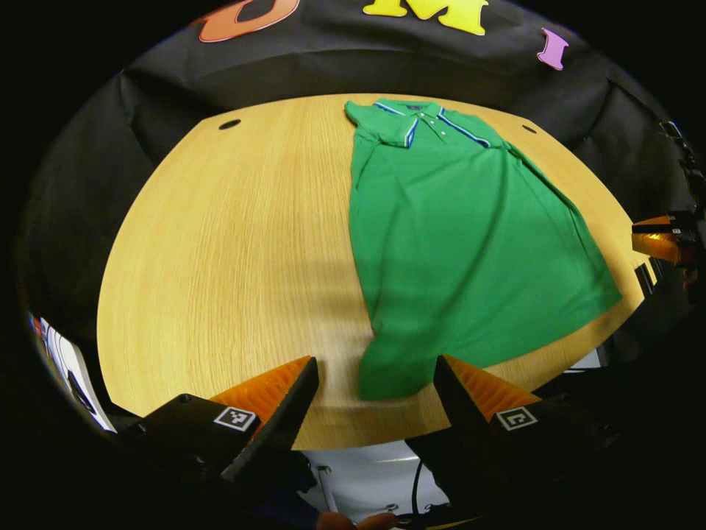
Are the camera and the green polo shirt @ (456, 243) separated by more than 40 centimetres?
nope
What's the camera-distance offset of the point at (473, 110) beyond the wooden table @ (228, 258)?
24.3 centimetres
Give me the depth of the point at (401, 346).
16.0 centimetres
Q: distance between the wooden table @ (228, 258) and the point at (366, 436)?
20.5 centimetres
